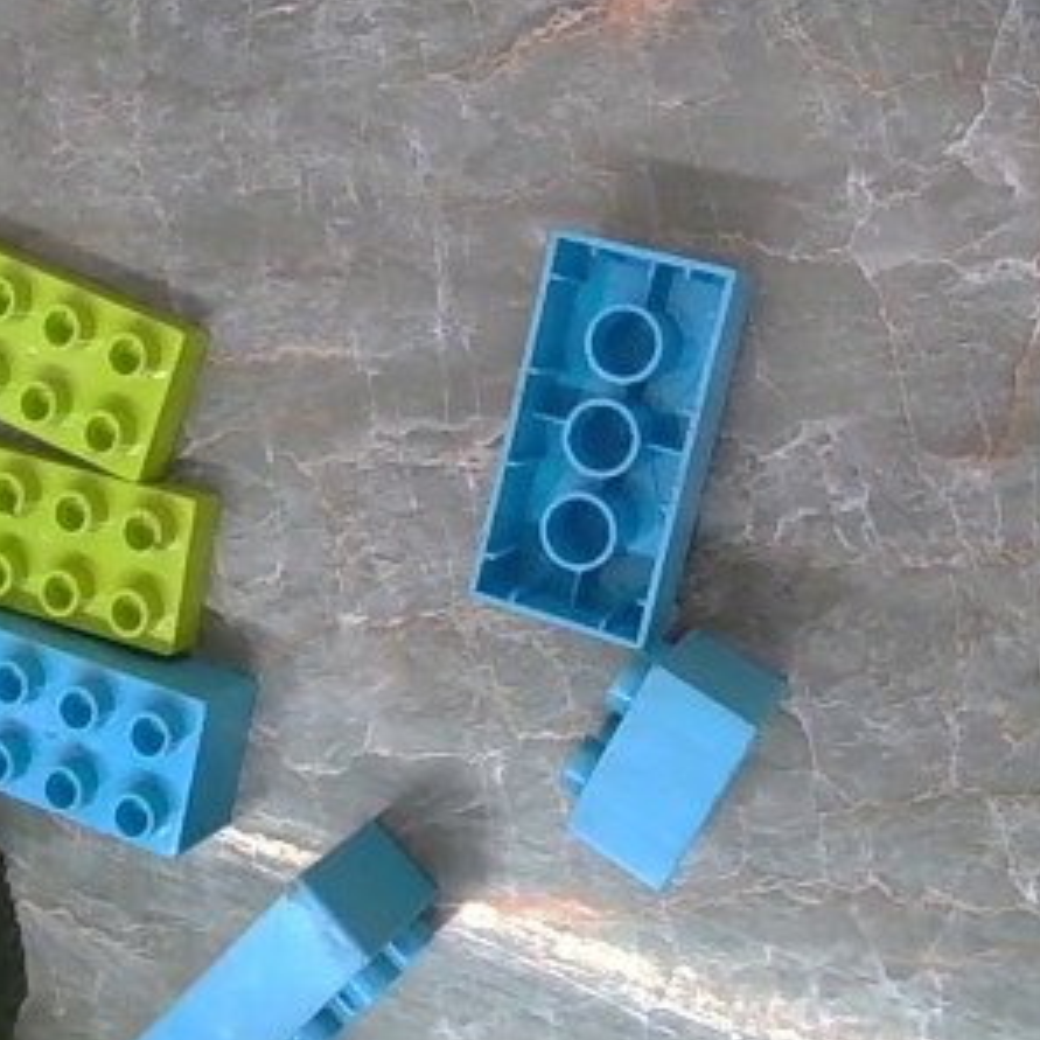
**Question:** Which direction, as seen by the camera, would carry the blue two-by-four toward the long blue brick at pixel (x=607, y=439) rather than away from it: left or right?
**Answer:** right

**Question:** If the photo were rotated 180 degrees, would the long blue brick at pixel (x=607, y=439) be to the left or right of the blue two-by-four?
**Answer:** left

